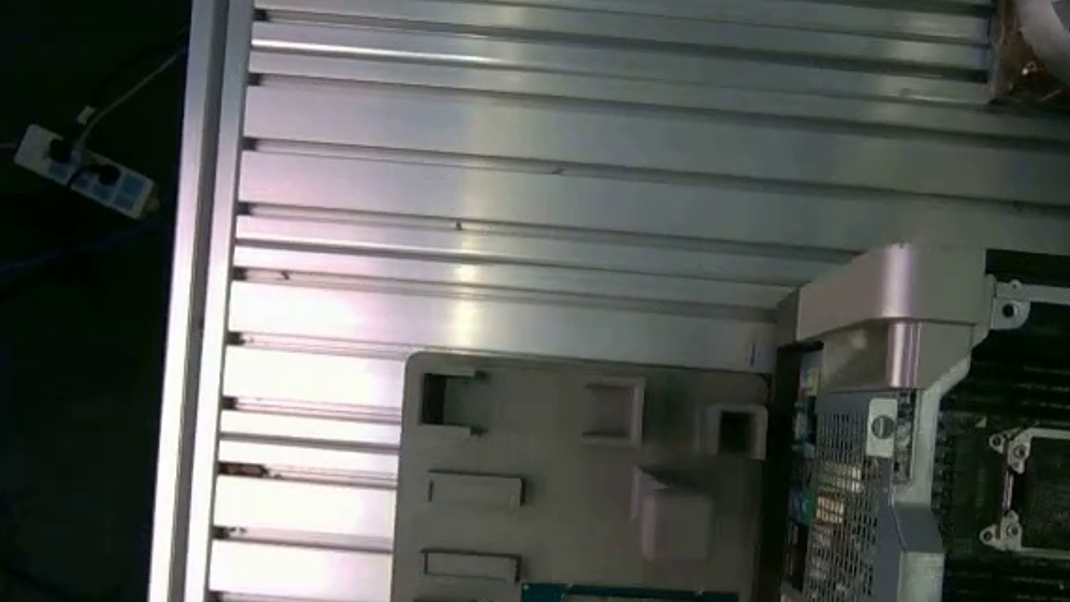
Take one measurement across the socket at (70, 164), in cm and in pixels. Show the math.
Real size ~ 25.0 cm
Opposite edges: (20, 142), (155, 204)
Size in the image = sqrt((155 - 20)**2 + (204 - 142)**2) = 149 px
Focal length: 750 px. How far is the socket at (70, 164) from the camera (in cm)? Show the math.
Distance = focal length * real size / size in the image = 750 * 25.0 / 149 = 125.8 cm
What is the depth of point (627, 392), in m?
0.427
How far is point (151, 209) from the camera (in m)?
1.255
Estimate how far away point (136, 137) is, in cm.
126.4
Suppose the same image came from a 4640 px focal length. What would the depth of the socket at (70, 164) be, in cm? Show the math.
Distance = focal length * real size / size in the image = 4640 * 25.0 / 149 = 778.5 cm
